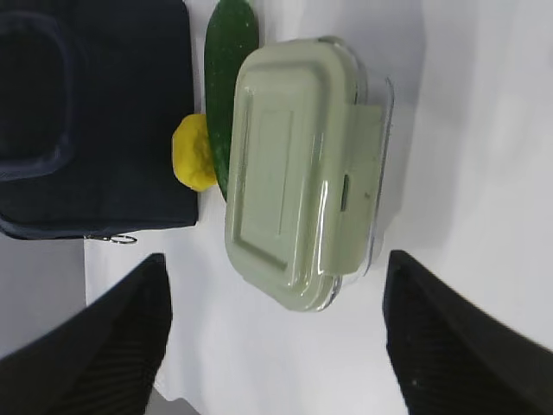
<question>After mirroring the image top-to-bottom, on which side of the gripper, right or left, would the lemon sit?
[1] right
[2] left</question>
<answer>2</answer>
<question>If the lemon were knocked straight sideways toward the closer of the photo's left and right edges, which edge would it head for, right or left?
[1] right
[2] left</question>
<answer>2</answer>
